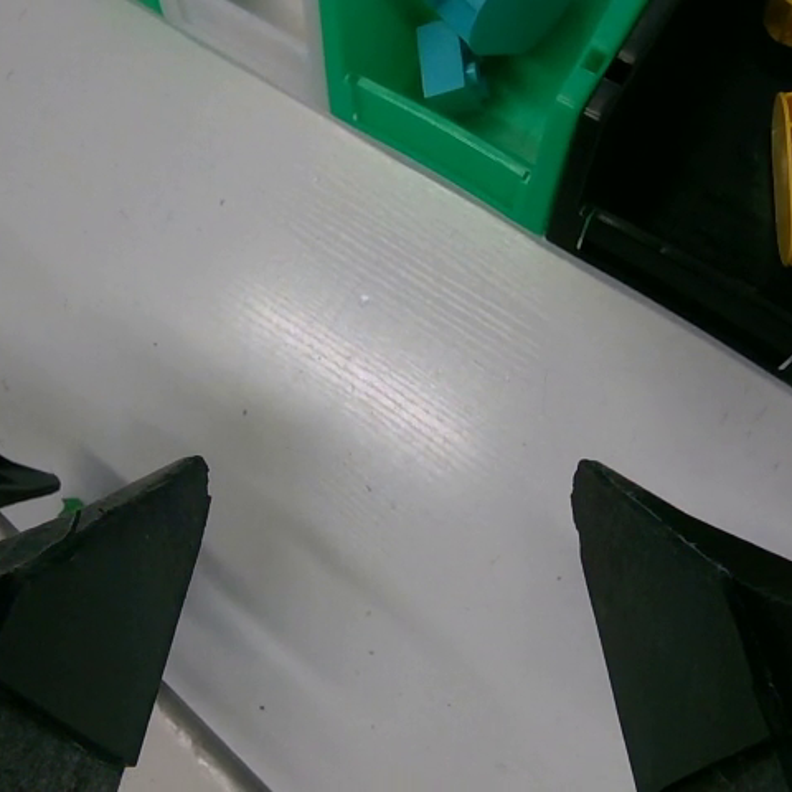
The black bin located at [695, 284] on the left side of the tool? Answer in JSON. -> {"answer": false}
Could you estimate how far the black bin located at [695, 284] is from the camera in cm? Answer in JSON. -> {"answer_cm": 24.3}
